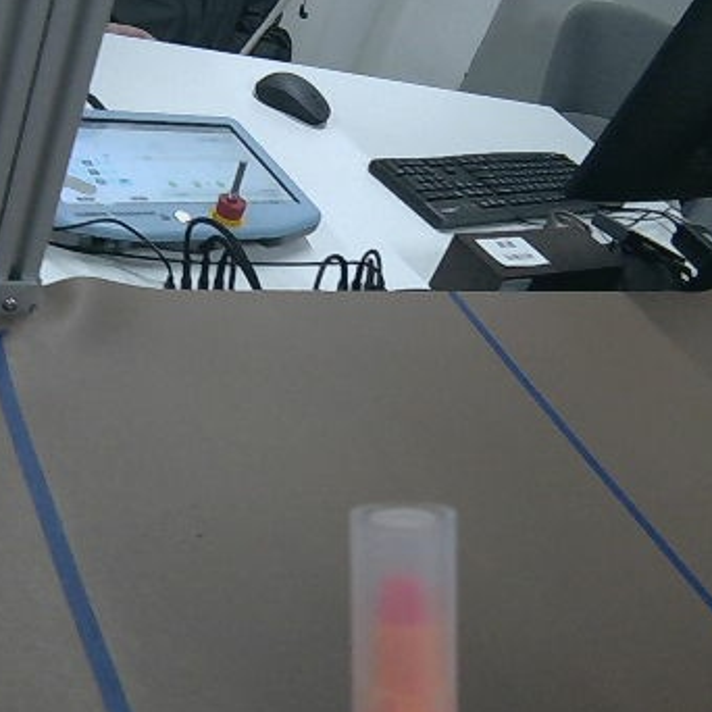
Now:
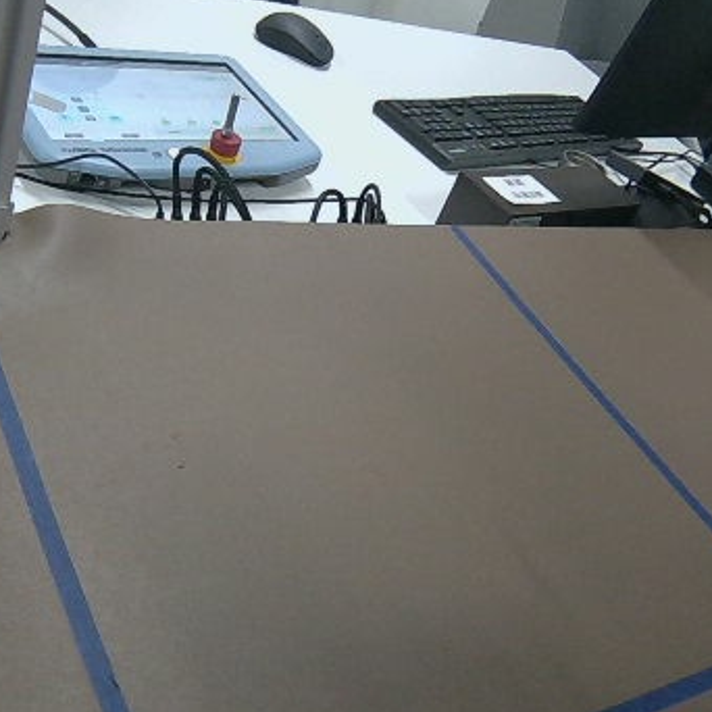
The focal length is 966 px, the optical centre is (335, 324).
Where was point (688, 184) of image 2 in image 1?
[668, 241]
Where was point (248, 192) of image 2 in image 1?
[252, 253]
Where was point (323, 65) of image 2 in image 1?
[320, 124]
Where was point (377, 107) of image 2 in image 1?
[373, 166]
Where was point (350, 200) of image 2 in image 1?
[351, 264]
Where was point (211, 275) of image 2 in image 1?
[223, 345]
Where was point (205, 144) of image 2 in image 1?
[211, 207]
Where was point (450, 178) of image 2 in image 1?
[443, 237]
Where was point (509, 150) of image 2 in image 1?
[498, 209]
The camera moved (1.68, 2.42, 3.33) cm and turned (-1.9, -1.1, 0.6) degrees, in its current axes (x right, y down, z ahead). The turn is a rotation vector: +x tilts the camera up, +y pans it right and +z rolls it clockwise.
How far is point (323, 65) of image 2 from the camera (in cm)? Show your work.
In image 1: (320, 124)
Lens distortion: small
Without the rotation = (320, 124) rotated by (1.9, 1.1, -0.6) degrees = (336, 90)
Parallax in y = 90 - 65 = 25 px
Pixels from centre = 90 - 324 = -234 px
Depth = (focal length · move down - pixels from centre · move ahead) / parallax = (966 · 2.42 - (-234) · 3.33) / 25 = (2337.72 - (-779.22)) / 25 = 3116.94 / 25 = 124.7 cm
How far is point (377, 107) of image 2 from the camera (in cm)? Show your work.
In image 1: (373, 166)
Lens distortion: small
Without the rotation = (373, 166) rotated by (1.9, 1.1, -0.6) degrees = (390, 132)
Parallax in y = 132 - 107 = 25 px
Pixels from centre = 132 - 324 = -192 px
Depth = (focal length · move down - pixels from centre · move ahead) / parallax = (966 · 2.42 - (-192) · 3.33) / 25 = (2337.72 - (-639.36)) / 25 = 2977.08 / 25 = 119.1 cm
